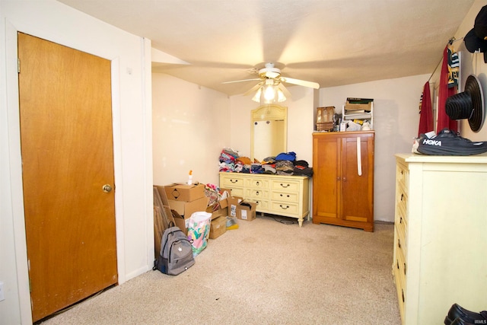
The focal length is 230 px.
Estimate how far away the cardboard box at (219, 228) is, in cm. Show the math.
Edges: (218, 217), (218, 237)
Real span ≈ 30.4 cm
Span in pixels = 237 - 217 = 20 px
Distance = focal length · real span / span in pixels = 230 · 30.4 / 20 = 349.6 cm
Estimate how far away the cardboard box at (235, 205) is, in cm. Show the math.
Edges: (235, 196), (235, 217)
Real span ≈ 38.2 cm
Span in pixels = 217 - 196 = 21 px
Distance = focal length · real span / span in pixels = 230 · 38.2 / 21 = 418.4 cm
